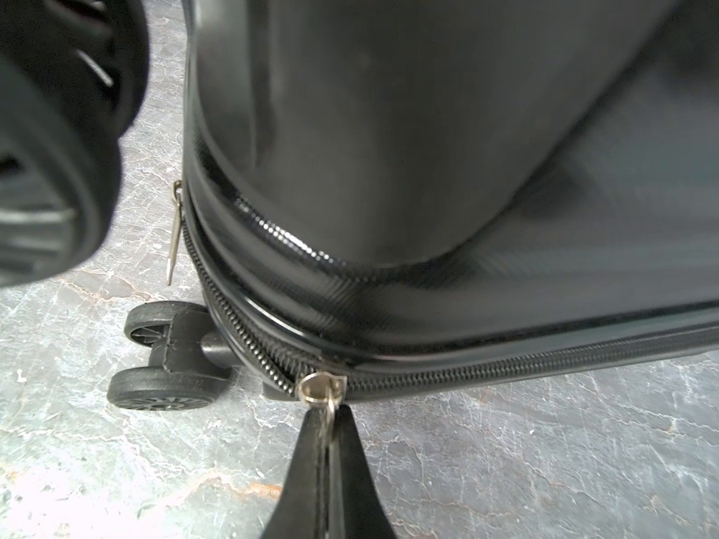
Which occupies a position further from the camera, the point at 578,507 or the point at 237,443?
the point at 578,507

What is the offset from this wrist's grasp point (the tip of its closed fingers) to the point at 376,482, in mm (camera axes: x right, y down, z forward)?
(19, 66, 84)

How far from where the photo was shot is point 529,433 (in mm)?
214

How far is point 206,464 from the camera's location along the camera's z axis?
0.163 m

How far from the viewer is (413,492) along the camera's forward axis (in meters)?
0.182

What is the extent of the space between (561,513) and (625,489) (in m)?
0.049

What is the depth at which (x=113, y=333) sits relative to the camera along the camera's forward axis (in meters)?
0.182

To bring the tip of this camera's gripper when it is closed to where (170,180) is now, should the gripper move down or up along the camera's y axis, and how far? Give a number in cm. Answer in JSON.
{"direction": "up", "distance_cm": 12.2}

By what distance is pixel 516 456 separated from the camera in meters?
0.205

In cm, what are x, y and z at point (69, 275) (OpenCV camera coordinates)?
(-20.4, 0.4, 19.2)

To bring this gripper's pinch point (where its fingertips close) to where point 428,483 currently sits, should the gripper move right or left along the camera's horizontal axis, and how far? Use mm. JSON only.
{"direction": "right", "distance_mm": 49}

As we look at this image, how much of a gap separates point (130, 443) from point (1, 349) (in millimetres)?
101

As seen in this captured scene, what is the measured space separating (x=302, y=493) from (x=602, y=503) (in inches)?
8.96

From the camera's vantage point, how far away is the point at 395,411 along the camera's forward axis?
201 millimetres

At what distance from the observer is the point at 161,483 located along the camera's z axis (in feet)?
0.505

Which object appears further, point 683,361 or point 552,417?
point 683,361

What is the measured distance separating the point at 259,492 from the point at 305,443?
11.8cm

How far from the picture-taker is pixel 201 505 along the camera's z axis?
0.506ft

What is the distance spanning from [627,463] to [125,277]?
1.177 feet

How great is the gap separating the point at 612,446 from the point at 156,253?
0.343 meters

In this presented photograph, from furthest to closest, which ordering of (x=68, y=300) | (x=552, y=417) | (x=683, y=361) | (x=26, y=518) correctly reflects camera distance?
(x=683, y=361)
(x=552, y=417)
(x=68, y=300)
(x=26, y=518)

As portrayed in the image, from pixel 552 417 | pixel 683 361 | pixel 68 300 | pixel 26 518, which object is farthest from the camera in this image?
pixel 683 361

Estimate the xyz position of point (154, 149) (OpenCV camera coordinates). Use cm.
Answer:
(-19.3, -10.5, 26.2)

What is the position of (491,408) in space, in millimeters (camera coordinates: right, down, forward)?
(87, 87, 216)

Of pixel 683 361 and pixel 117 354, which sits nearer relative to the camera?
pixel 117 354

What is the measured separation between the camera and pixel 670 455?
0.228m

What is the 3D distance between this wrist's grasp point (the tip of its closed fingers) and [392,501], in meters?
0.113
